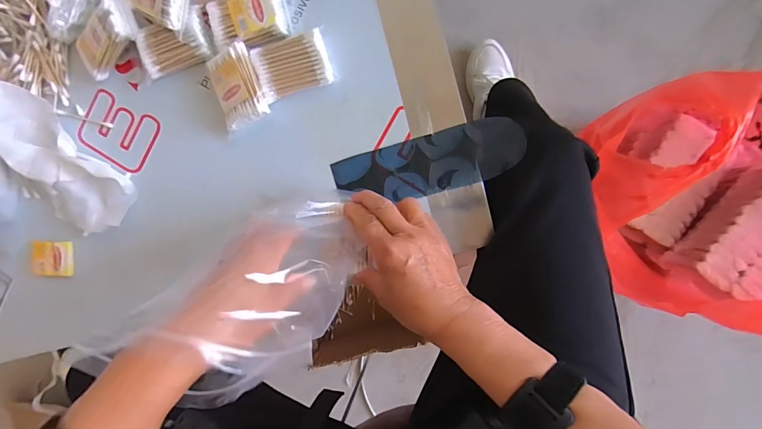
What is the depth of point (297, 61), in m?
0.378
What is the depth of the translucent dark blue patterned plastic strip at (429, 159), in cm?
38.3
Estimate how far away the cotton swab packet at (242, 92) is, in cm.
38.9
